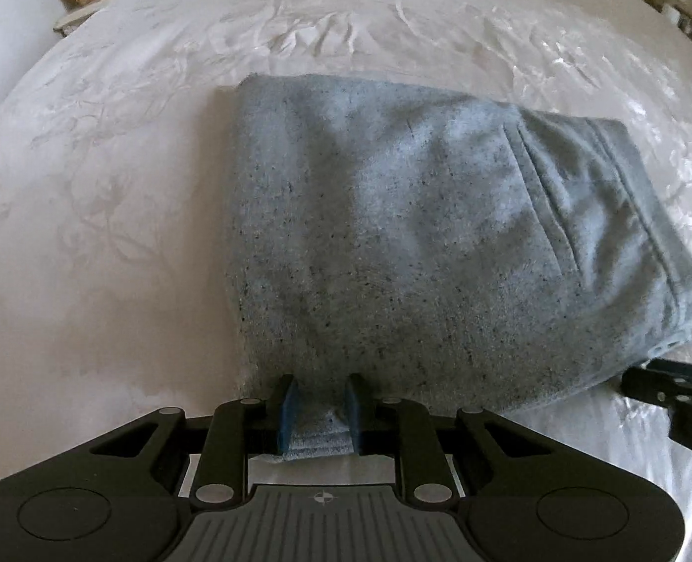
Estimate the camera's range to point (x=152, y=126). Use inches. 11 inches
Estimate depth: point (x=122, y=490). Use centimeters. 5 centimeters
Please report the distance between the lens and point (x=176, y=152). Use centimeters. 25 centimeters
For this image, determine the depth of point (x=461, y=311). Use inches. 6 inches
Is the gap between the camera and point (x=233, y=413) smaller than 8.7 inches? Yep
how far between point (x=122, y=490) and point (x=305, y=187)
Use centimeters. 16 centimeters
